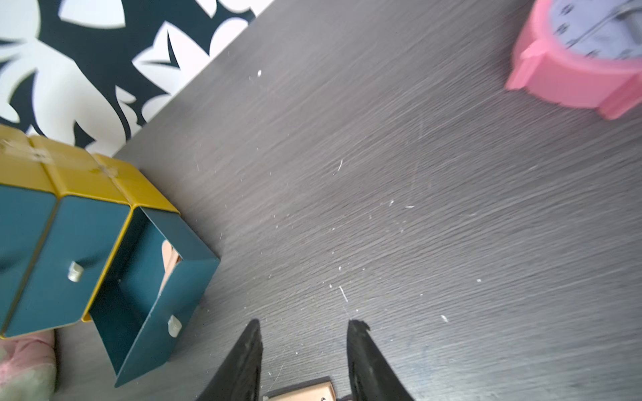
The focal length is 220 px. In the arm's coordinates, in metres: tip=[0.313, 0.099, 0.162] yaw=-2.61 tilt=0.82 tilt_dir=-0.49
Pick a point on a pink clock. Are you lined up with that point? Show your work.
Pink clock: pixel (551, 56)
Where the gripper would land if it went straight down: (386, 286)
Error right in the picture ≈ 0.135 m
Error up in the picture ≈ 0.164 m
Picture right, in the arm's axes = (cos(yaw), sin(yaw)) = (cos(-2.61), sin(-2.61)) = (-0.862, -0.507)
Picture up, in the arm's axes = (-sin(yaw), cos(yaw)) = (0.507, -0.862)
Move = error right * picture right + error up * picture up = 0.135 * (-0.862, -0.507) + 0.164 * (0.507, -0.862) = (-0.033, -0.210) m
Target = tip + move = (0.313, 0.099) + (-0.033, -0.210) = (0.280, -0.111) m
Distance to move = sqrt((-0.033)^2 + (-0.210)^2) = 0.213 m
Lined up (within 0.02 m)? 0.213 >= 0.02, so no
